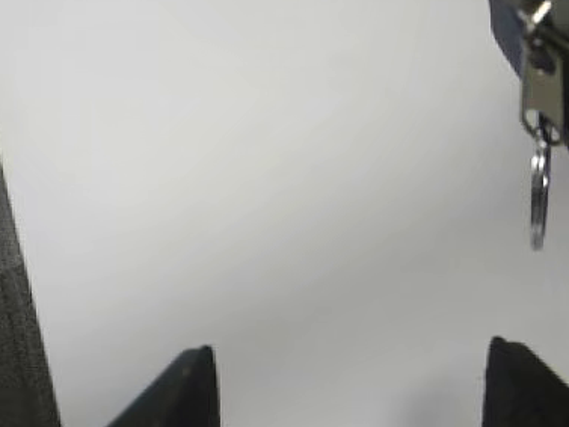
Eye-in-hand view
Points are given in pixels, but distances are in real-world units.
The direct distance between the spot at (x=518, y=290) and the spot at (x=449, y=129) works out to 0.059 metres.
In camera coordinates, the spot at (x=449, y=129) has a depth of 0.233 metres.
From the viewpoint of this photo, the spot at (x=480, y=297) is 0.205 metres away.
